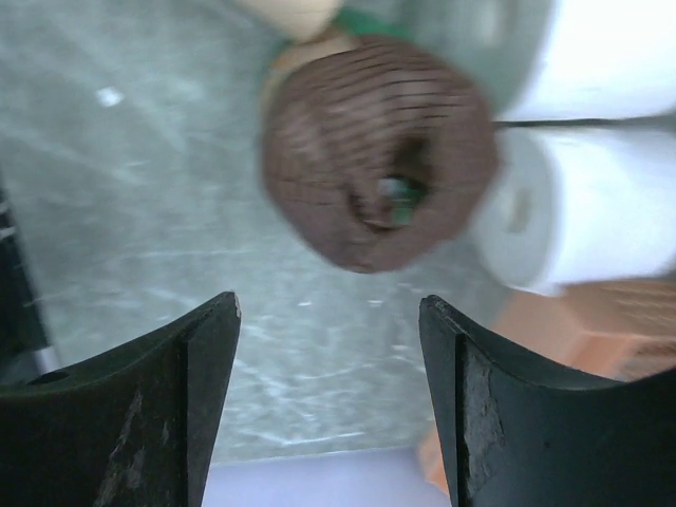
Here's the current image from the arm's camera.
whats the distance gripper tips -> the white roll at (578,206)
Answer in m.
0.172 m.
Relative to the hand, does the tan roll at (301,20) fall on the left or right?
Left.
How far must the jaws travel forward to reach the level of the tan roll at (301,20), in m?
0.095 m.
